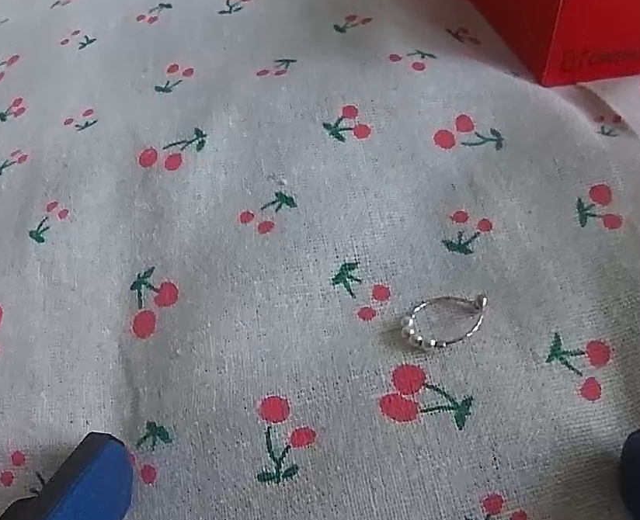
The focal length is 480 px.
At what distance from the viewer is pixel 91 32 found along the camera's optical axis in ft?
0.631

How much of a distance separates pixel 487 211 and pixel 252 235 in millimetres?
57

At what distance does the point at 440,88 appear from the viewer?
158mm

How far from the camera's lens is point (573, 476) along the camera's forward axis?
0.096 m

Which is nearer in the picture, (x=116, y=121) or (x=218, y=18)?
(x=116, y=121)

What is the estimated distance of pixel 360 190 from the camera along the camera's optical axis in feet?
0.465

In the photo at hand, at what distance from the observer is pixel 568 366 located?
0.363 feet

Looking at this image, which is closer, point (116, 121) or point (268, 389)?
point (268, 389)

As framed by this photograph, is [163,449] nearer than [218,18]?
Yes

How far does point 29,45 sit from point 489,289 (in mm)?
194

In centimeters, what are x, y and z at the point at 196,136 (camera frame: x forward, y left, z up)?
(15.4, 3.5, 3.4)

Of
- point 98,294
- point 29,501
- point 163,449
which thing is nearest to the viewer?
point 29,501

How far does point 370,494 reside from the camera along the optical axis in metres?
0.100

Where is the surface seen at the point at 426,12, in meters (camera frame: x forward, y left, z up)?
(0.184, -0.036, 0.087)

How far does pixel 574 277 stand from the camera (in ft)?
0.406

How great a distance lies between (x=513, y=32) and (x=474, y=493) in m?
0.147

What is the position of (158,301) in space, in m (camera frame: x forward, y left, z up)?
(0.128, 0.038, -0.010)

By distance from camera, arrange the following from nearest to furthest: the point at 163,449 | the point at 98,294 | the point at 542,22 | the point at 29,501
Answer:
the point at 29,501, the point at 163,449, the point at 98,294, the point at 542,22

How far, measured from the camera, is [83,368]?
0.394 ft

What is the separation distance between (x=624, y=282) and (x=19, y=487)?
0.146m

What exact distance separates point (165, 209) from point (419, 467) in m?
0.087

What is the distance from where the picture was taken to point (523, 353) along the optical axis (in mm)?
114
